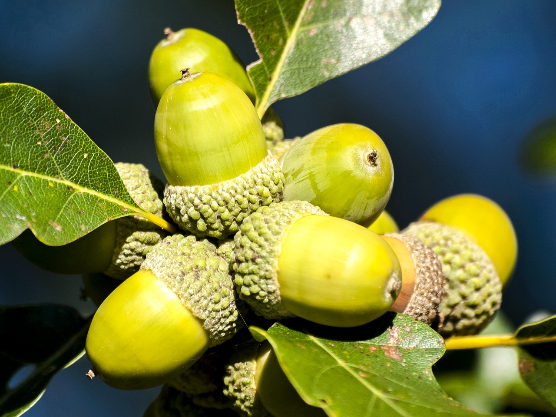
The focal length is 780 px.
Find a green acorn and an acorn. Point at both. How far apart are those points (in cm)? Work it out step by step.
Green acorn: at (213, 155), depth ≈ 11.1 cm
Acorn: at (313, 266), depth ≈ 10.7 cm
Offset in the image plane ≈ 2.1 cm
Depth offset = 11.1 − 10.7 = 0.4 cm
Straight-line distance = √(offset in the image plane² + depth offset²) = √(2.1² + 0.4²) = 2.1 cm
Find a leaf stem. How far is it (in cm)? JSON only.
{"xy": [158, 221], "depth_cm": 11.9}
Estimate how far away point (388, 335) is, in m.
0.114
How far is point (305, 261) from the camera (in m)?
0.107
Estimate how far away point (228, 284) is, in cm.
11.4
